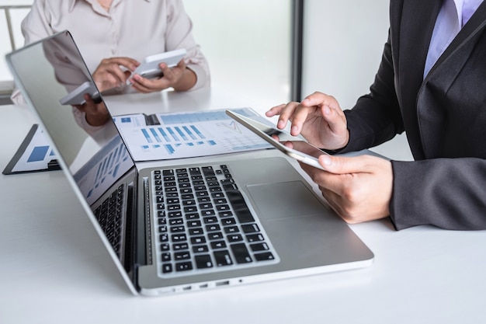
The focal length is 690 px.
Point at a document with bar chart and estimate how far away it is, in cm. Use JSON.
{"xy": [188, 134], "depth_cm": 93.1}
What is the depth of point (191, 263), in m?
0.558
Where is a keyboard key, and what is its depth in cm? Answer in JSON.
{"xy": [240, 207], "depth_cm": 64.8}
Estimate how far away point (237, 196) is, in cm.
67.2
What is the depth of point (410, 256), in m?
0.595
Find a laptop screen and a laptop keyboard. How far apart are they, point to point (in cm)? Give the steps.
Laptop screen: at (63, 124), depth ≈ 57.8 cm
Laptop keyboard: at (205, 224), depth ≈ 61.2 cm
Difference across the image ≈ 14.6 cm
Depth difference = 61.2 − 57.8 = 3.4 cm
Total distance = √(difference across the image² + depth difference²) = √(14.6² + 3.4²) = 15.0 cm
